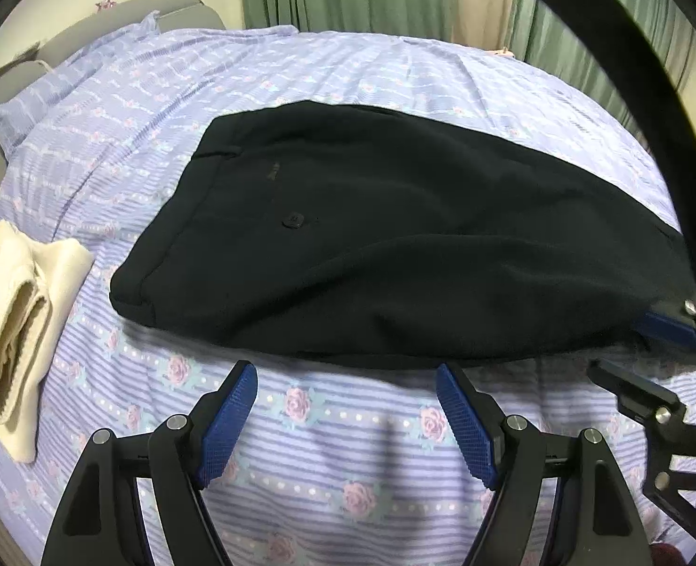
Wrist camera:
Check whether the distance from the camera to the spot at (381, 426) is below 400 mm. yes
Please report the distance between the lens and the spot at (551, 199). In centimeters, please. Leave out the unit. 22.6
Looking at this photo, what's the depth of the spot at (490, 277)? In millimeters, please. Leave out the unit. 166
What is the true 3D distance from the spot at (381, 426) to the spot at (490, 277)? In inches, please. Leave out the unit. 4.4
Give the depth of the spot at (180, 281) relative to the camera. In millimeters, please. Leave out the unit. 179
